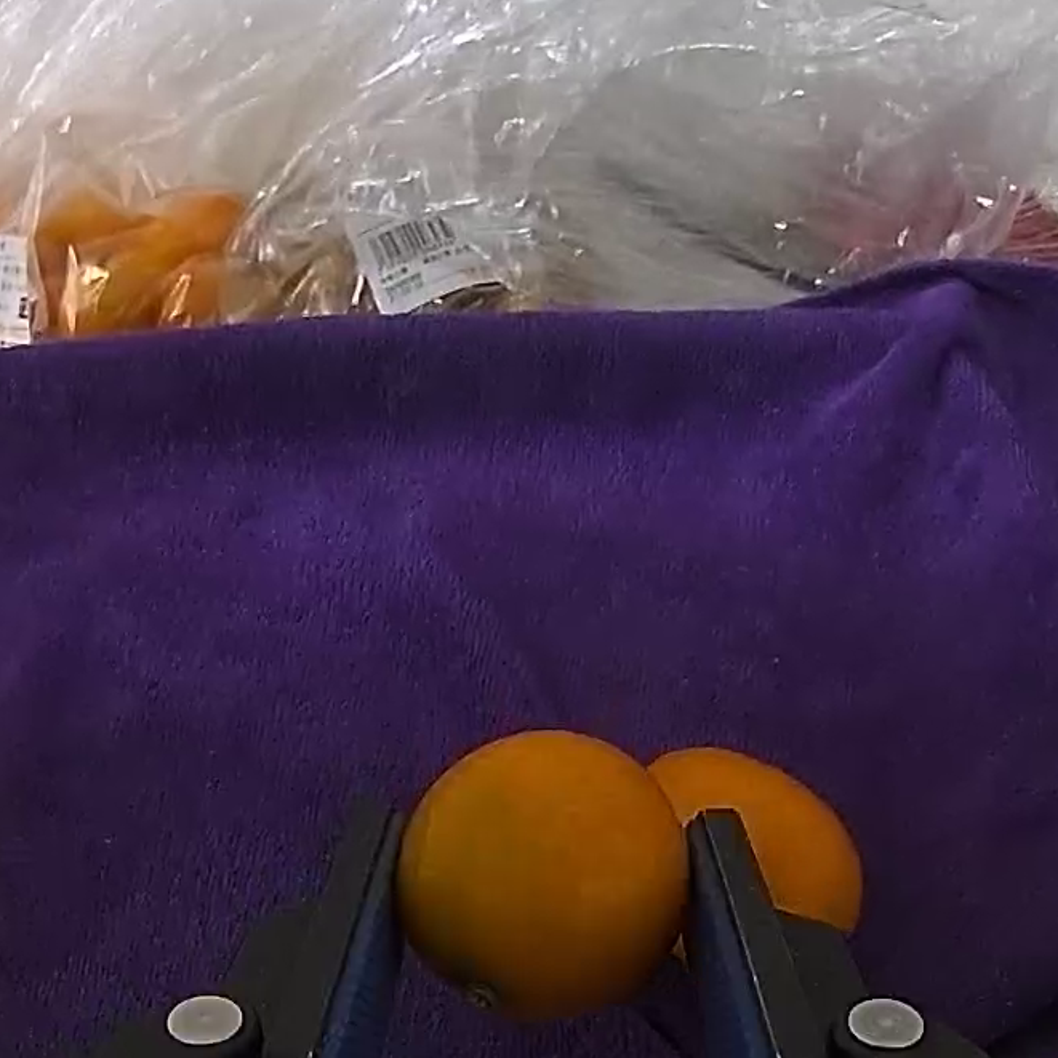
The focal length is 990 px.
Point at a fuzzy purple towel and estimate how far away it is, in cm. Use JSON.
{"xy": [87, 626], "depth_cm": 20.2}
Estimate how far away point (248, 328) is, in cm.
23.1
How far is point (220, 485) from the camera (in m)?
0.232
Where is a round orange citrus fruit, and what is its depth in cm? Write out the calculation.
Position in the image: (540, 885)
Edge pixels: (431, 789), (663, 957)
Apparent size = √((663 − 431)² + (957 − 789)²) = 286 px
True size ≈ 3.1 cm
Distance = focal length × true size ÷ apparent size = 990 × 3.1 ÷ 286 = 10.7 cm
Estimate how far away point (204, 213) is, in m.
0.295
